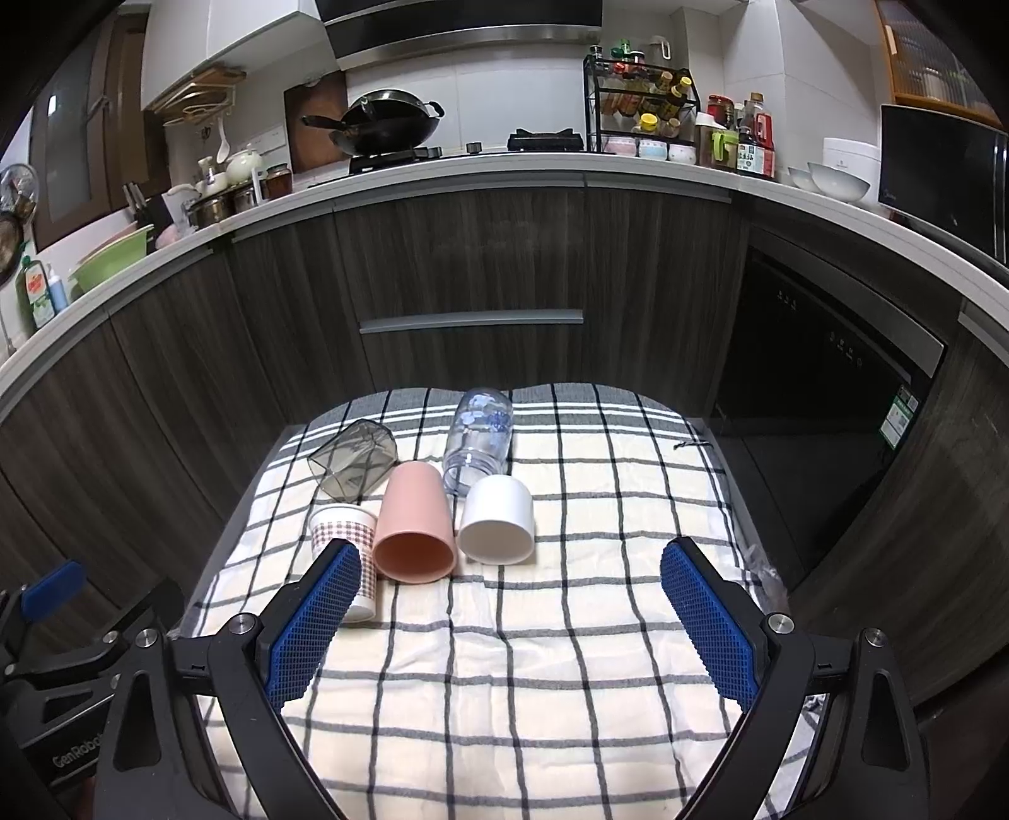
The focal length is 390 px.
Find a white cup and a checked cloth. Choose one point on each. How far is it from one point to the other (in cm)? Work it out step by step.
White cup: at (499, 530), depth ≈ 32.0 cm
Checked cloth: at (544, 687), depth ≈ 25.7 cm
Difference across the image ≈ 12.3 cm
Depth difference = 32.0 − 25.7 = 6.3 cm
Distance = √(difference across the image² + depth difference²) = √(12.3² + 6.3²) = 13.8 cm
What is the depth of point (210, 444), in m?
0.816
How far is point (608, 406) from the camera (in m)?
0.529
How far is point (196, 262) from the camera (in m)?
0.688
